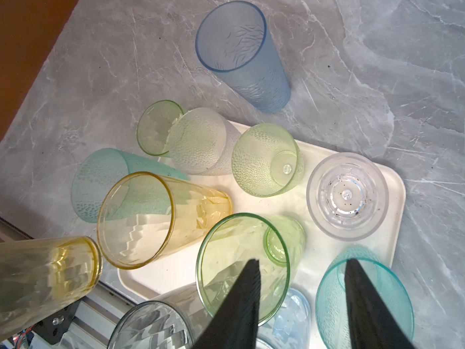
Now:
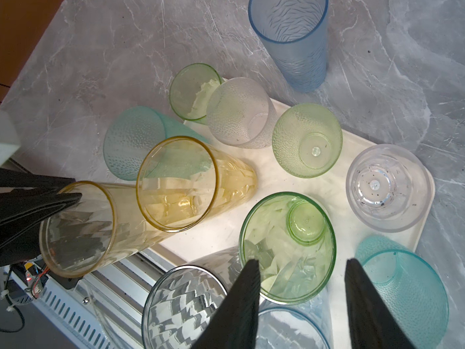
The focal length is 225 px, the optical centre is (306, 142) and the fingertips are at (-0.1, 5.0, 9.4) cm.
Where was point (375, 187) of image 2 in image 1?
[347, 197]
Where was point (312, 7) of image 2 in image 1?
[261, 34]
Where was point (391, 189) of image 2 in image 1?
[363, 197]
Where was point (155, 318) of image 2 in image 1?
out of view
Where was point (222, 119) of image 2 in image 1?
[188, 149]
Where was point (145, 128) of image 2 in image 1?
[111, 169]
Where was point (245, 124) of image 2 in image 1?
[217, 151]
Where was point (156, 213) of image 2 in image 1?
[118, 252]
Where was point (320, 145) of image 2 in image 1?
[290, 162]
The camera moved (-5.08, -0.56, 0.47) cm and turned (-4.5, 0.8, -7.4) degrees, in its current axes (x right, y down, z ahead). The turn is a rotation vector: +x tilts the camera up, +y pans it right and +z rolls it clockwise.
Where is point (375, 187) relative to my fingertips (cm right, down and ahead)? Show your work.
In image 1: (347, 197)
Lens distortion: small
Without the rotation = (347, 197) rotated by (4.5, -0.8, 7.4) degrees = (337, 183)
Shift in x = 337 - 375 = -38 px
Pixels from centre = 337 - 306 = 31 px
Depth = (focal length × move right - pixels from centre × move ahead) / shift = (225 × (-5.08) - 31 × 0.47) / (-38) = (-1143 - 14.57) / (-38) = -1157.57 / (-38) = 30.5 cm
Right of the camera ≈ 9.4 cm
Down from the camera ≈ 5.7 cm
Offset = (right, down, depth) - fingertips = (9.4, 5.7, 30.5) - (-0.1, 5.0, 9.4) = (9.5, 0.7, 21.1) cm
Between the fingers? no
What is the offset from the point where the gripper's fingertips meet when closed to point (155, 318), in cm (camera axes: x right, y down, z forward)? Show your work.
In image 1: out of view, so can't triangulate
Depth ≈ 19.5 cm
Right of the camera ≈ -13.1 cm
Down from the camera ≈ 14.3 cm
Offset = (right, down, depth) - fingertips = (-13.1, 14.3, 19.5) - (-0.1, 5.0, 9.4) = (-13.0, 9.3, 10.1) cm
Between the fingers? no
